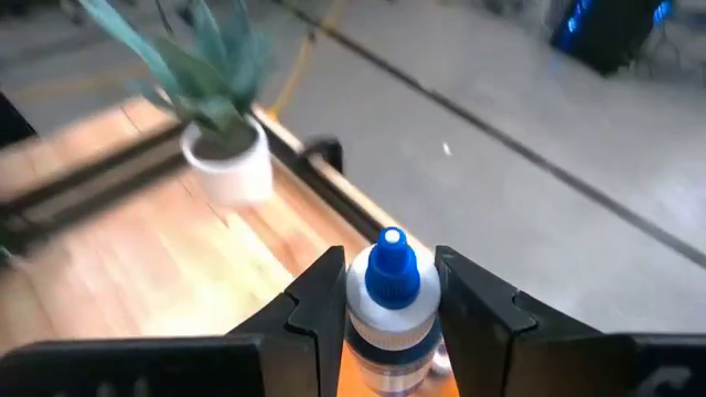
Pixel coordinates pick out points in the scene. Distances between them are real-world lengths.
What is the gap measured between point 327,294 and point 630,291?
1.57 meters

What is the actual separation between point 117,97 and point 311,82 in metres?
1.00

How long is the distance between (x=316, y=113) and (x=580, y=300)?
1.38 m

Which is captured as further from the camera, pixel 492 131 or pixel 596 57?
pixel 596 57

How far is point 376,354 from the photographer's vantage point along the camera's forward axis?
104 mm

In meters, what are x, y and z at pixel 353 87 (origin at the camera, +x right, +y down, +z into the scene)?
(-0.025, -0.602, 1.930)

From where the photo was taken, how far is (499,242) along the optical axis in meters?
1.37

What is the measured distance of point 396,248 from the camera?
86 mm

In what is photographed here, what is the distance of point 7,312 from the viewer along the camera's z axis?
0.36 metres

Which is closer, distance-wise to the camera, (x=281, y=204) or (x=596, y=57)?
(x=281, y=204)

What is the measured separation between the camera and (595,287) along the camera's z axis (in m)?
1.27

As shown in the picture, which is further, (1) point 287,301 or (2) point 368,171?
(2) point 368,171

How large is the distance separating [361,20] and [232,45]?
2.28 m

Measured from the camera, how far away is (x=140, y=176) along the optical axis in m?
0.47

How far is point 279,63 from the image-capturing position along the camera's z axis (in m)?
2.05

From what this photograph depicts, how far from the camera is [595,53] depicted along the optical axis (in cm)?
209.2

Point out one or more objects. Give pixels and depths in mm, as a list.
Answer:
- food coloring bottle [388, 298]: 92 mm

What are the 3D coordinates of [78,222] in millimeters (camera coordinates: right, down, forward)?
(-341, 29, 431)
